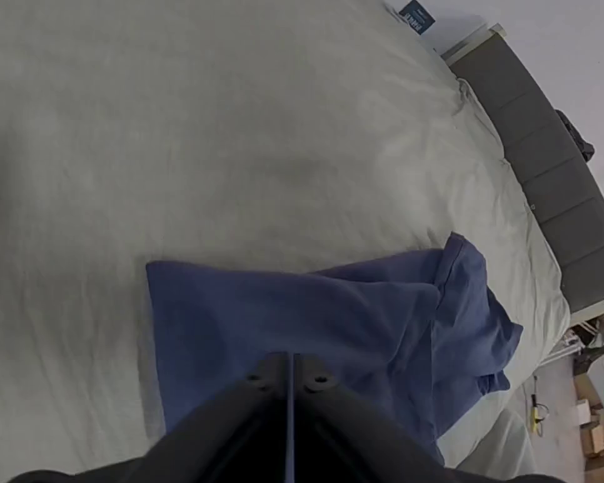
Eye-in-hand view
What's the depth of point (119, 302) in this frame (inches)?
About 6.1 in from the camera.
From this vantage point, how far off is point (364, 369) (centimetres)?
Somewhere near 22.9 cm.
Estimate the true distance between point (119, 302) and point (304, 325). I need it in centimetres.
About 10.6 cm.
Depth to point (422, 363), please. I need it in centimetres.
26.3 cm, roughly.
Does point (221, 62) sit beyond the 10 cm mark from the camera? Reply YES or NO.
YES
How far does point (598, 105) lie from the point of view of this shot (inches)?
Close to 82.2 in.
